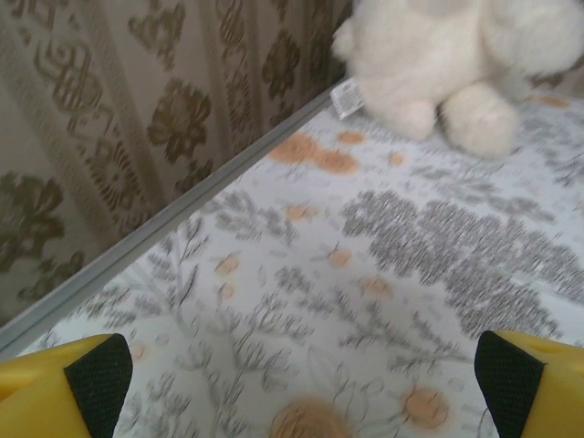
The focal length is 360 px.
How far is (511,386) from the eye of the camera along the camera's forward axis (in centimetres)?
7.9

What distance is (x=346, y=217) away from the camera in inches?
9.78

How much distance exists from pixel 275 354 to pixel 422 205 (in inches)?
5.96

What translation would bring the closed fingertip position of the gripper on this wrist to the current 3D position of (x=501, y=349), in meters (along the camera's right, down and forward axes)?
(0.046, -0.004, -0.012)

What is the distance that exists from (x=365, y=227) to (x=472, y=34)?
0.165m

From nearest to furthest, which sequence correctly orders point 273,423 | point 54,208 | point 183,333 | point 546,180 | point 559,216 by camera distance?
point 273,423
point 183,333
point 54,208
point 559,216
point 546,180

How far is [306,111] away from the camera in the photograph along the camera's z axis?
0.388 m

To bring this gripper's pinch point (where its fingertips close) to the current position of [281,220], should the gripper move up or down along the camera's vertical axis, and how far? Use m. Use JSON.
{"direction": "up", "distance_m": 0.034}

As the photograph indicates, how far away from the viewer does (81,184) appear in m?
0.242

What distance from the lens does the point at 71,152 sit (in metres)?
0.227

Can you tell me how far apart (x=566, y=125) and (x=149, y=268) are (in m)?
0.393

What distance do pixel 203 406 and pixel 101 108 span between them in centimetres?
19.3

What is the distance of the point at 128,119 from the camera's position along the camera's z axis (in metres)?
0.252

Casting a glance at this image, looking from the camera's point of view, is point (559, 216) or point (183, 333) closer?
point (183, 333)

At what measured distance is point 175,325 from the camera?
0.191m

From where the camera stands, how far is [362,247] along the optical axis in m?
0.230

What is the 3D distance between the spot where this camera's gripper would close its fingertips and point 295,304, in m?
0.108

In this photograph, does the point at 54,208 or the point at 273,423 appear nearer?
the point at 273,423

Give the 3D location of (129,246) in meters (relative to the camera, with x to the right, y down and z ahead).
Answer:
(-0.121, 0.020, 0.258)

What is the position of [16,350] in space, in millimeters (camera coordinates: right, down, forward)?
(-142, 67, 179)

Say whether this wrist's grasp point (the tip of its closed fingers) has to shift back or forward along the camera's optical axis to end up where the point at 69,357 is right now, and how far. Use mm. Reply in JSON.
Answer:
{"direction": "back", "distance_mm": 17}

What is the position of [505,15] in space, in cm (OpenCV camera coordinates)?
(14.3, -13.9, 24.0)

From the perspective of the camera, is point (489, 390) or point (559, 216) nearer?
point (489, 390)

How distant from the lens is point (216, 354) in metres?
0.180

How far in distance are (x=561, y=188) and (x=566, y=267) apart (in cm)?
8.5

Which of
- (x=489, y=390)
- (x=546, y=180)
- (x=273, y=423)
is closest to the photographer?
(x=489, y=390)

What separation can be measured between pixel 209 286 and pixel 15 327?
113 mm
